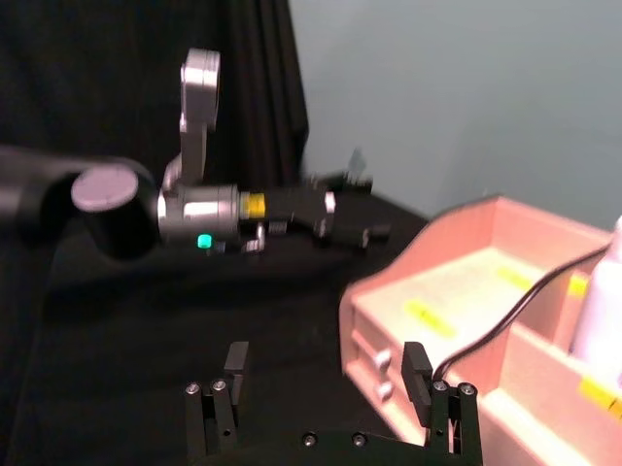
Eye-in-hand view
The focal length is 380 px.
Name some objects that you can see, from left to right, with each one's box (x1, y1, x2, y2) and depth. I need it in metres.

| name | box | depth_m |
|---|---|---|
| black curtain | [0, 0, 307, 188] | 0.787 |
| pink desk organizer | [339, 197, 622, 466] | 0.250 |
| white plastic bottle | [572, 217, 622, 388] | 0.224 |

